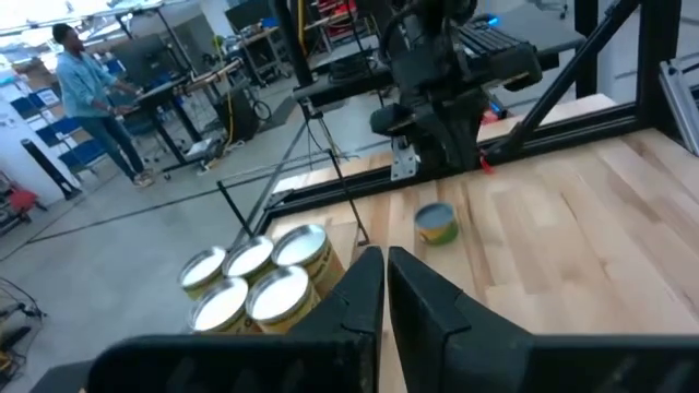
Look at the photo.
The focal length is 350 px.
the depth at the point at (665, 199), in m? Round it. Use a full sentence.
The depth of the point at (665, 199) is 0.45 meters.
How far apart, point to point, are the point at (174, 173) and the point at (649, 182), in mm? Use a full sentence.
The direct distance between the point at (174, 173) and the point at (649, 182) works out to 4966 millimeters.
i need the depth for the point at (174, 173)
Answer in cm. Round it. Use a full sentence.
Looking through the camera, the point at (174, 173) is about 461 centimeters away.
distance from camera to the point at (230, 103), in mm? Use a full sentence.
The z-distance from the camera to the point at (230, 103) is 4664 millimeters.
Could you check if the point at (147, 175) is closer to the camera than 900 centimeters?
Yes.
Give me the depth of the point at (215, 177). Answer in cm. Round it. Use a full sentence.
The depth of the point at (215, 177) is 389 centimeters.
